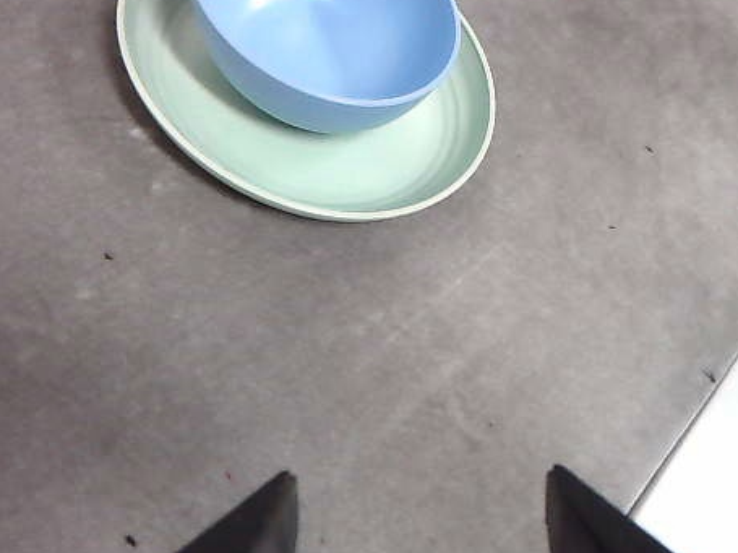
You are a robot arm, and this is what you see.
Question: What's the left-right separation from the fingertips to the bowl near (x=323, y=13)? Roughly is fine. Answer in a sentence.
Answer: The side-to-side move that centers the gripper on the bowl near (x=323, y=13) is 6 centimetres left.

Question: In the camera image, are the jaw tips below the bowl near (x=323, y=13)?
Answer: Yes.

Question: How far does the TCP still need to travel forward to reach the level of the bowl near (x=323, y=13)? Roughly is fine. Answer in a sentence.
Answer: The along-axis distance from the fingertips to the bowl near (x=323, y=13) works out to 36 centimetres.

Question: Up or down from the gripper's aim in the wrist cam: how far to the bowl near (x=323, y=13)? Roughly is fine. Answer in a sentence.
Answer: To line the gripper up with the bowl near (x=323, y=13) in its own frame, it must move 8 centimetres up.

